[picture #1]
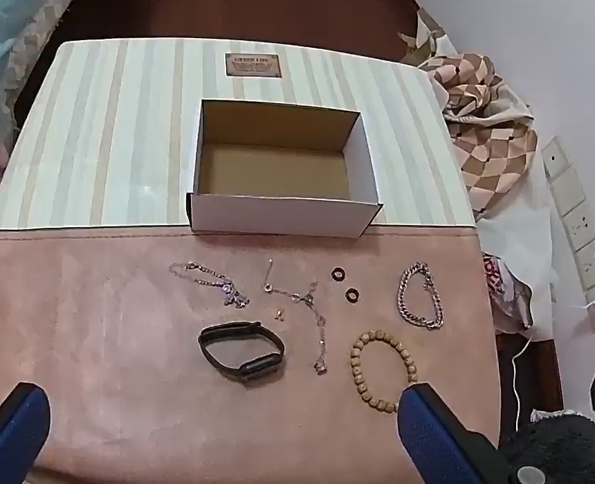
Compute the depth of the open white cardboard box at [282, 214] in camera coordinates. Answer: about 40.2 centimetres
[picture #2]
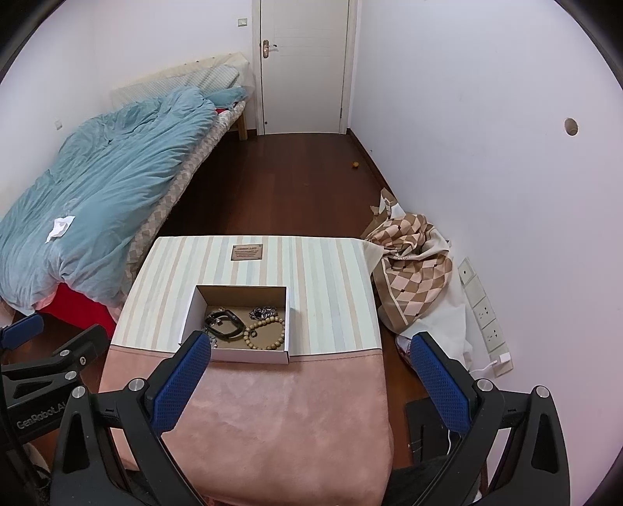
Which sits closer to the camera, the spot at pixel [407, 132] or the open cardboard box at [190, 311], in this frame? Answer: the open cardboard box at [190, 311]
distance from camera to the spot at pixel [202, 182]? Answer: about 159.9 centimetres
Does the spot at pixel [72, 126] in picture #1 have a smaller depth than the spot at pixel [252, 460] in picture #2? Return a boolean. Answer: false
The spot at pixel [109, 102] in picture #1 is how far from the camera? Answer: about 47.8 centimetres
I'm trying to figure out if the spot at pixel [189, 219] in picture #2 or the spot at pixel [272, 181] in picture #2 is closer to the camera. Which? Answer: the spot at pixel [189, 219] in picture #2
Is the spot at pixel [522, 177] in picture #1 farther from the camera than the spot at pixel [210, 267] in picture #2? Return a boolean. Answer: true
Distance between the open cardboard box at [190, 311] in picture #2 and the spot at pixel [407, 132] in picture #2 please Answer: about 130.8 centimetres
